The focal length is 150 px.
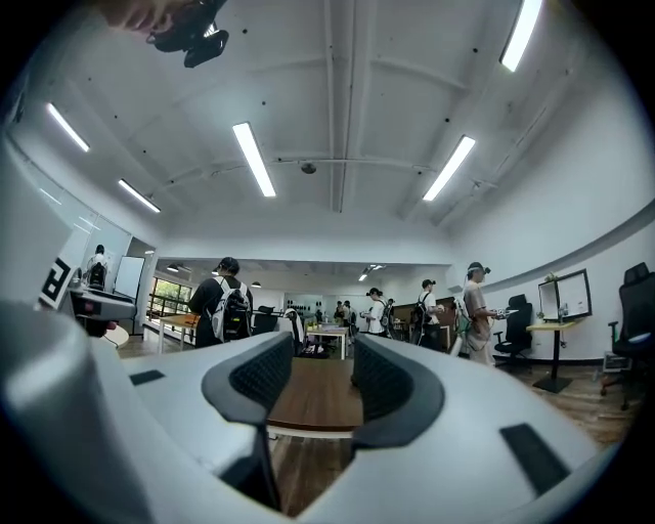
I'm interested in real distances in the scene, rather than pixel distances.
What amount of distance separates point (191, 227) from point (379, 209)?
5117 millimetres

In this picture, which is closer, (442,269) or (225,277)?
(225,277)

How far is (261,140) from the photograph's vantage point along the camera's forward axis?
2.07m

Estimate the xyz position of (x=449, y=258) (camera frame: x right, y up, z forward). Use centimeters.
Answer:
(296.5, -2.0, 307.3)

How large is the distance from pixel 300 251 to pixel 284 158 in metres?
1.84

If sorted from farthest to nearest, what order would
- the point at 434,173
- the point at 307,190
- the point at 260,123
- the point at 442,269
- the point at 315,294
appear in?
the point at 315,294 → the point at 442,269 → the point at 307,190 → the point at 434,173 → the point at 260,123

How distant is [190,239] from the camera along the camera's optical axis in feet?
11.31

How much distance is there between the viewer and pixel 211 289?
1075mm

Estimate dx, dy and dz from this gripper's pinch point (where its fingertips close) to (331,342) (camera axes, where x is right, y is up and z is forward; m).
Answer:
(0.208, -2.646, 4.432)

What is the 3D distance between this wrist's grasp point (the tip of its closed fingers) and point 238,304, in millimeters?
1284

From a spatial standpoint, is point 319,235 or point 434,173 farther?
point 319,235

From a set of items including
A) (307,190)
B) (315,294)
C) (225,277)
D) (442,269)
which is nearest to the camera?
(225,277)

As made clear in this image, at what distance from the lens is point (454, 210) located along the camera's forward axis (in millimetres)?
2695

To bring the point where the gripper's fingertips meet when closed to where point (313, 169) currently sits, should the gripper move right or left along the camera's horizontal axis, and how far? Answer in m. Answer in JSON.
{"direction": "left", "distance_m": 0.135}

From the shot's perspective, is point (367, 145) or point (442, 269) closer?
point (367, 145)

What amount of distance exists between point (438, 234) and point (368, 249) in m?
1.90

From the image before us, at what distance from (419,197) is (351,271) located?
11.434 ft

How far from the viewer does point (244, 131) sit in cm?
126.8

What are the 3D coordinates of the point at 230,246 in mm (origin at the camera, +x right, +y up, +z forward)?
(-2239, 273, 3344)

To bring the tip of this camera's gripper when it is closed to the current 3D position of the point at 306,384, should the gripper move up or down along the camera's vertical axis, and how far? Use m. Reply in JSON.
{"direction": "down", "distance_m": 0.571}

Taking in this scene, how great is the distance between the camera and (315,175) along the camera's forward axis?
2.76m

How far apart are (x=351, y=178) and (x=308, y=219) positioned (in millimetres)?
1353

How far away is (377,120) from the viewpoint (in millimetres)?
1643

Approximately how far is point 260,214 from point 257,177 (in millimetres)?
1790

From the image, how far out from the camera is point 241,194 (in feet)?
10.83

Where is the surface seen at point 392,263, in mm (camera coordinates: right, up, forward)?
(1438, -126, 3114)

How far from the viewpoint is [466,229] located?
2714 millimetres
